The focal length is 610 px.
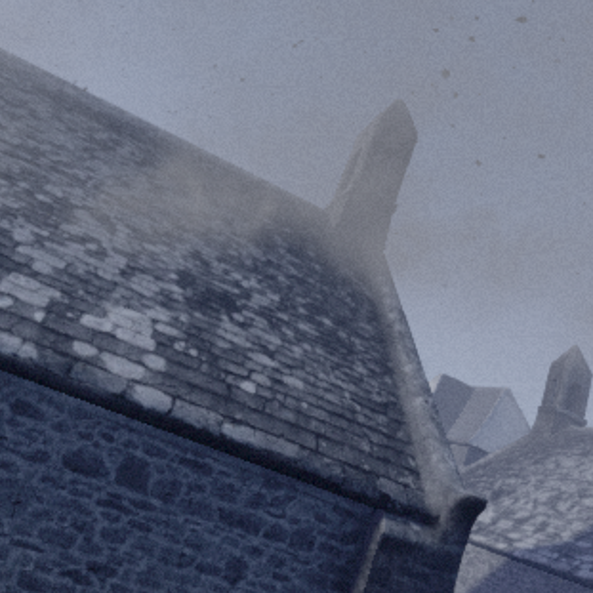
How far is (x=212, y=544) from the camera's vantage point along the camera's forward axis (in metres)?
7.49

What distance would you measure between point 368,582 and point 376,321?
17.7ft

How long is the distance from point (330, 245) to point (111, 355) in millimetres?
7234

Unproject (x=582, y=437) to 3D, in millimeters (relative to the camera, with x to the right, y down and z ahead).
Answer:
(12554, 6146, 26155)

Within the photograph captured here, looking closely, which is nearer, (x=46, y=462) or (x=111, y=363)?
(x=46, y=462)

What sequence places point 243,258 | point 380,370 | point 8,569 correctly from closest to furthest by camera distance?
point 8,569, point 380,370, point 243,258

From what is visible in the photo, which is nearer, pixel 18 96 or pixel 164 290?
pixel 164 290

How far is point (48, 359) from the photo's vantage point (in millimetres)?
7203

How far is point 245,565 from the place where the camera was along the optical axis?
24.8ft

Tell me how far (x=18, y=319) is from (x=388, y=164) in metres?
11.0

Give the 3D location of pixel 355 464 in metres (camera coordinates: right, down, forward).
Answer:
(0.82, 2.25, 8.29)

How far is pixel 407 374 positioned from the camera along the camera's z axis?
416 inches

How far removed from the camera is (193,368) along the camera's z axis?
27.2ft

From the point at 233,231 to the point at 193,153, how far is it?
3.52 meters

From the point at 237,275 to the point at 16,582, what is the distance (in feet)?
18.3

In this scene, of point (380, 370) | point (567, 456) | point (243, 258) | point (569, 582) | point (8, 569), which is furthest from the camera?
point (567, 456)

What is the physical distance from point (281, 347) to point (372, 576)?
3539 mm

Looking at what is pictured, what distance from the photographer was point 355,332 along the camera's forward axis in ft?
36.9

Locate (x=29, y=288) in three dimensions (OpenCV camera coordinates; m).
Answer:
(-3.37, -0.11, 8.03)

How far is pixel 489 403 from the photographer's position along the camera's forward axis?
37.7 meters

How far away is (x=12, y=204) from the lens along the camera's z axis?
931 cm

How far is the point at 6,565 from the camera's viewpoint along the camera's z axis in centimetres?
685
